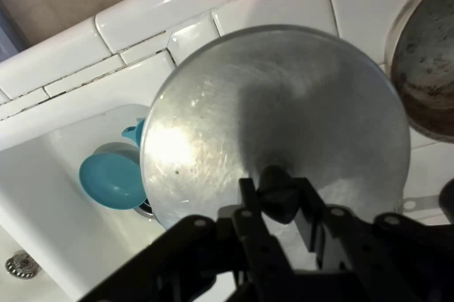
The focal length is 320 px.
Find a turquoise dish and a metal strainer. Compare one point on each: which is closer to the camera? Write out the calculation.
Turquoise dish: at (112, 180), depth ≈ 66.5 cm
Metal strainer: at (22, 265), depth ≈ 83.3 cm
Compare the depths: 66.5 < 83.3
Closer: turquoise dish
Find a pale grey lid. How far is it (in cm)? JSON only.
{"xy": [273, 118], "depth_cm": 16.7}
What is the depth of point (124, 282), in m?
0.090
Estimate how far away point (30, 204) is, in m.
0.571
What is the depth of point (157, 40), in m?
0.343
